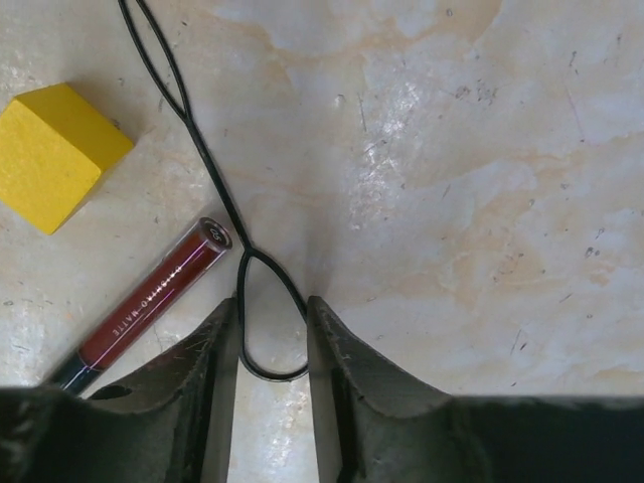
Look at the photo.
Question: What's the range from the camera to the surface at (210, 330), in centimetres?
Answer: It's roughly 10.7 centimetres from the lens.

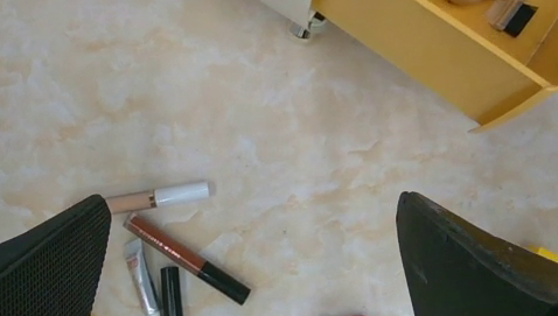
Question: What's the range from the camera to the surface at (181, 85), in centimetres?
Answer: It's roughly 39.3 centimetres from the lens.

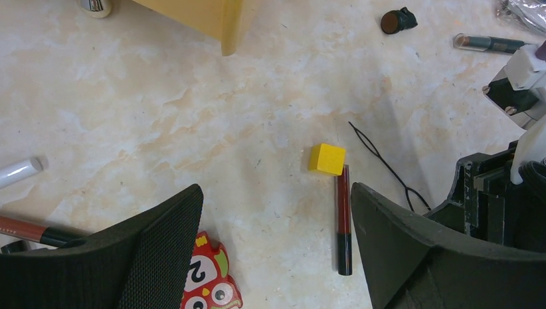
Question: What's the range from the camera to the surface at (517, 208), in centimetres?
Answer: It's roughly 18.2 centimetres from the lens.

